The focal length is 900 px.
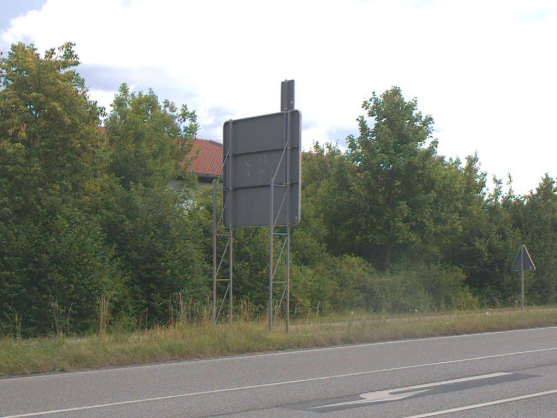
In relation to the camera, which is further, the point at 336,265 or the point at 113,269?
the point at 336,265

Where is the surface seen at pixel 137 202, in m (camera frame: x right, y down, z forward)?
(-3.98, -0.17, 25.43)

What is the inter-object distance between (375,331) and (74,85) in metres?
11.9

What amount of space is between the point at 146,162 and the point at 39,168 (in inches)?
275

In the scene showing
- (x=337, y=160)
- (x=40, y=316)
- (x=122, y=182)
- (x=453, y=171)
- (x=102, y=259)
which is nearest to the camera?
(x=40, y=316)

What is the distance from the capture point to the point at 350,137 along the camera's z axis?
36.2 m

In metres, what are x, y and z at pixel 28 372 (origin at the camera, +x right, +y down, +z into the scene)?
(-3.91, 2.42, 14.03)

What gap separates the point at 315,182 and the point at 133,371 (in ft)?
80.8

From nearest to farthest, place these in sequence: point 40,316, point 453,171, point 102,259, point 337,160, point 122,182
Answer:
1. point 40,316
2. point 102,259
3. point 122,182
4. point 337,160
5. point 453,171

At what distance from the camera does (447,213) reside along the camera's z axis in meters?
40.2

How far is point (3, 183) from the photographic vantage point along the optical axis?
2293 centimetres

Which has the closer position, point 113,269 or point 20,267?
point 20,267

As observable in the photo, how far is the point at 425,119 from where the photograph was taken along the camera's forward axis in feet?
118

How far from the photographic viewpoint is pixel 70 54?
81.4 ft

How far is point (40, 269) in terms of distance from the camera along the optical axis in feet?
72.9

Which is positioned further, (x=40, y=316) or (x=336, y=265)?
(x=336, y=265)

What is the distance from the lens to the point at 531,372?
13.3 m

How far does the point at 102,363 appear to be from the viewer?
14944mm

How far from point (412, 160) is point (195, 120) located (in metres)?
8.33

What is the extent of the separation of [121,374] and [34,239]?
30.9ft

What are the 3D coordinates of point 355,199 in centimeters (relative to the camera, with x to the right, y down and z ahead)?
(303, -33, 3534)

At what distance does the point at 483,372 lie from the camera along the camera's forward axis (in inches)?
524

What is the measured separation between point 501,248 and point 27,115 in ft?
68.5
